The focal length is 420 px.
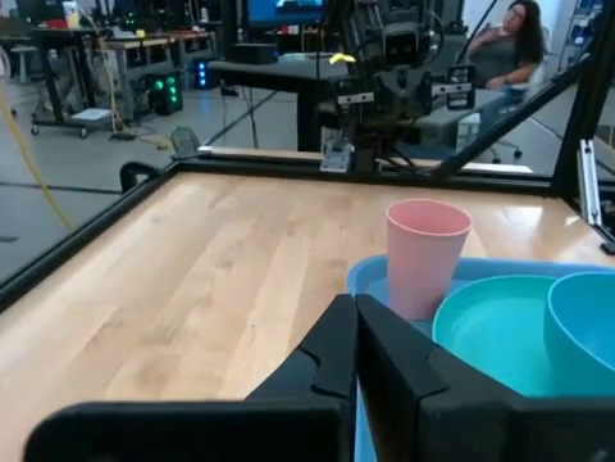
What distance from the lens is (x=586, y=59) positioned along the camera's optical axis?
0.654 metres

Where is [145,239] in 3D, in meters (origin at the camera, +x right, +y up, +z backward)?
(-0.232, -0.012, -0.594)

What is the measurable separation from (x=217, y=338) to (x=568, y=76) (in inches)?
26.67

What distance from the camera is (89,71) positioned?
4486 mm

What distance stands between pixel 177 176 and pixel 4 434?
0.573 meters

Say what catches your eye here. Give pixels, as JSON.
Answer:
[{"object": "person", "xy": [518, 31]}]

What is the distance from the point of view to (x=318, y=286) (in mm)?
495

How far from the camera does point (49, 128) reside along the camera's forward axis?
4.502 meters

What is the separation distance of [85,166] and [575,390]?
3.879 metres

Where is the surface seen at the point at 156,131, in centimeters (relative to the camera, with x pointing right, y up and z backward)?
(-159.9, 105.4, -441.6)

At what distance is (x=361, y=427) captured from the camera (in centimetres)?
31.1

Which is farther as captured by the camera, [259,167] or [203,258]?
[259,167]

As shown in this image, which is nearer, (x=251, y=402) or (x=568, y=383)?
(x=251, y=402)

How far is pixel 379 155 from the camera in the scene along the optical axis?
80.1 cm

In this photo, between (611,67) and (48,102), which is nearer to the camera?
(611,67)

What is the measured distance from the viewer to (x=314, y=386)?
6.1cm

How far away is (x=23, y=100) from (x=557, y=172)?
6.001m

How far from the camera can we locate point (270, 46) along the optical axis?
129.9 centimetres
